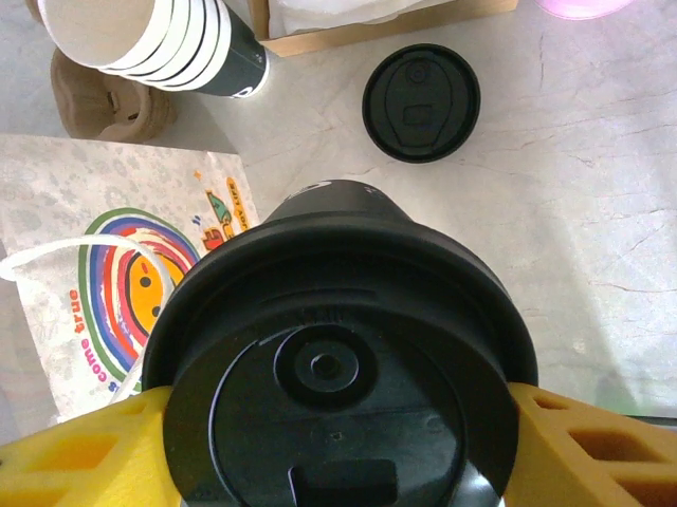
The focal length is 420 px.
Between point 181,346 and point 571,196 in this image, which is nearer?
point 181,346

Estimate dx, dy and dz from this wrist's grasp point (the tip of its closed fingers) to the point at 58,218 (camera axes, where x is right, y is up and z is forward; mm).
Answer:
(-140, 54, 115)

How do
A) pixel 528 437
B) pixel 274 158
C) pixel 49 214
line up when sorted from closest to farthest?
pixel 528 437 < pixel 49 214 < pixel 274 158

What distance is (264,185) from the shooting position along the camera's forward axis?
0.43m

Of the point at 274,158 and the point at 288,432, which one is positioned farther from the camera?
the point at 274,158

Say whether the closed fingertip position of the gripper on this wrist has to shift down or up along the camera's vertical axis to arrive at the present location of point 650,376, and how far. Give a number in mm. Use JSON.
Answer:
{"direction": "down", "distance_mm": 70}

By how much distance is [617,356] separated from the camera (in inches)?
14.20

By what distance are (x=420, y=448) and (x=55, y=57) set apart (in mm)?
477

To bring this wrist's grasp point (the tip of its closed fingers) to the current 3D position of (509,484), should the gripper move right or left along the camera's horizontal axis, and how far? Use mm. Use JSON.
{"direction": "right", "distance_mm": 34}

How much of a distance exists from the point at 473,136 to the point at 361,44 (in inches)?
5.20

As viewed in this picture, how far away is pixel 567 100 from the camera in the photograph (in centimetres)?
34.0

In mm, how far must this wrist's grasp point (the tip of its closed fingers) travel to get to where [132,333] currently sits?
181

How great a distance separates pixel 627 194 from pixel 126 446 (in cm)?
39.5

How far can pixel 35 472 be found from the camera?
0.06 metres

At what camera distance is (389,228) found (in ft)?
0.25

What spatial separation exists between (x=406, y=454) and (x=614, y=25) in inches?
15.17

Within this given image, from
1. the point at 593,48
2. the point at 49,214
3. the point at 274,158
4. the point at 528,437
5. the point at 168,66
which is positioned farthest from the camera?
the point at 274,158

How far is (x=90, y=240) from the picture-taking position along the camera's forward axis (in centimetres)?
21.7

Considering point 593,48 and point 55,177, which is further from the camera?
point 593,48

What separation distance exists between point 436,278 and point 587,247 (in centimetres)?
33.7

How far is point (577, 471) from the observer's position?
0.06 m

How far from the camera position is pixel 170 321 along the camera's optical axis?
8.4 centimetres

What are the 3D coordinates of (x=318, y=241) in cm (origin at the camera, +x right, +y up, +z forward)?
(-0.3, 0.3, 7.7)

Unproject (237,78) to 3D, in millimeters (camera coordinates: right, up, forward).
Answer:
(-83, 153, 357)

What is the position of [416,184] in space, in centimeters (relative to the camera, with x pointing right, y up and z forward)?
(7.6, 6.5, 38.4)

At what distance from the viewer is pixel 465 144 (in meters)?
0.37

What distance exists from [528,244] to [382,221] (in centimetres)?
33.0
